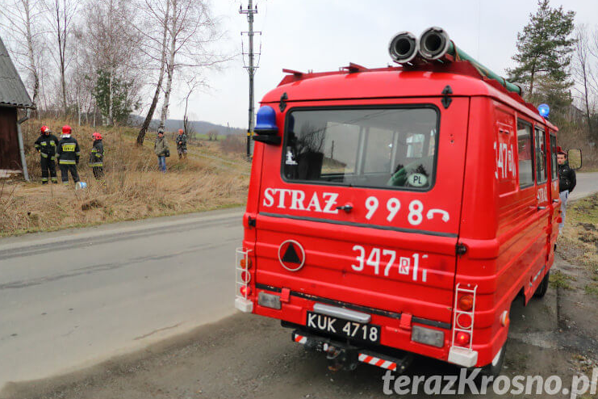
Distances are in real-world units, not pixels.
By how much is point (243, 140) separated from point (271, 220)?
4118 cm

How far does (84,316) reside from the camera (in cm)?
490

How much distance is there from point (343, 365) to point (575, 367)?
2.29 m

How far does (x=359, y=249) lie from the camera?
3.23 meters

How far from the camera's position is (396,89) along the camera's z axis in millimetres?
3153

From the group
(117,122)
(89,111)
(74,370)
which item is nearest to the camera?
(74,370)

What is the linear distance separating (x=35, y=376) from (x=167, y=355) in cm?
106

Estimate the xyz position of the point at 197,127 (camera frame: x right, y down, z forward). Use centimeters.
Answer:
(-940, -668, 4034)

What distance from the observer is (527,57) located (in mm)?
41771

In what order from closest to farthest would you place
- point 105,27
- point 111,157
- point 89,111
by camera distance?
point 111,157 → point 105,27 → point 89,111

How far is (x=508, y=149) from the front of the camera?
3336 mm

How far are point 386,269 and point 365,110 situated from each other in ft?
3.92

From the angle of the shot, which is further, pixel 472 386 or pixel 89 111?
pixel 89 111

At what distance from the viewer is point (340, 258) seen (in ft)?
10.9

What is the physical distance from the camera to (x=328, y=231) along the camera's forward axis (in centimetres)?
334

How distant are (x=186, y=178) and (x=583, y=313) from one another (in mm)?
12106

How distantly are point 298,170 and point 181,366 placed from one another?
79.7 inches

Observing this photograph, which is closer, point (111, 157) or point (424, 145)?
point (424, 145)

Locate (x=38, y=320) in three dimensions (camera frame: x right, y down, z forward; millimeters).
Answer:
(-2830, 1310, 4736)

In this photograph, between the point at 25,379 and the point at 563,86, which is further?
the point at 563,86

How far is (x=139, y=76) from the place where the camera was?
23.9m

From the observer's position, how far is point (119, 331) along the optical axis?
4.56 m

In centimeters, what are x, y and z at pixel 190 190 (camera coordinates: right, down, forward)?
(-353, -30, 1412)
